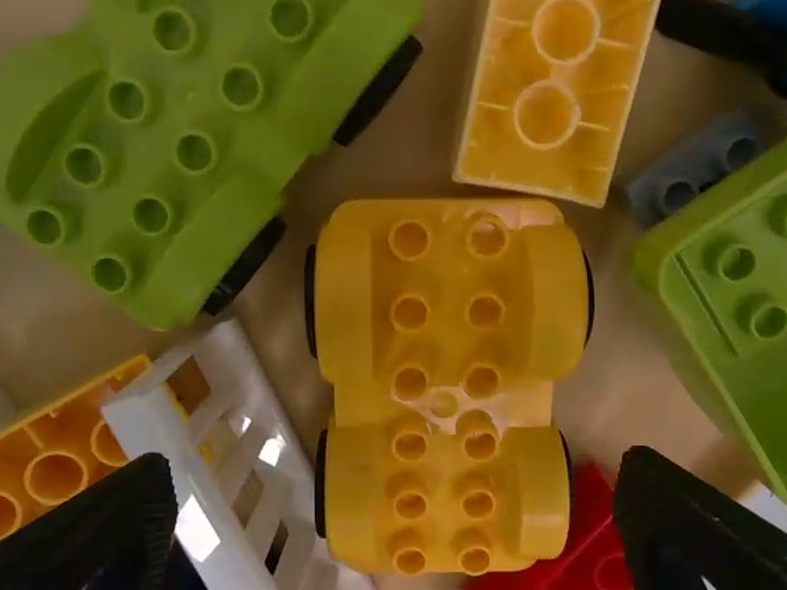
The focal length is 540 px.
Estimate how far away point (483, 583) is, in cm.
15.4
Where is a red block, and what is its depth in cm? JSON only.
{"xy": [578, 564], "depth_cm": 13.9}
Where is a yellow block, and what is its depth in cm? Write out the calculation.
Location: (562, 71)
Opposite edges: (479, 48), (636, 86)
Size in pixels = √((636 − 479)² + (86 − 48)²) = 162 px
Actual size ≈ 3.3 cm
Distance from the camera = focal length × actual size / size in pixels = 540 × 3.3 / 162 = 11.0 cm
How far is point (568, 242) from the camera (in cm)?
11.6
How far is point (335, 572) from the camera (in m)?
0.163
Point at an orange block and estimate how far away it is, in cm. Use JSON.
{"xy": [42, 481], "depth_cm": 12.6}
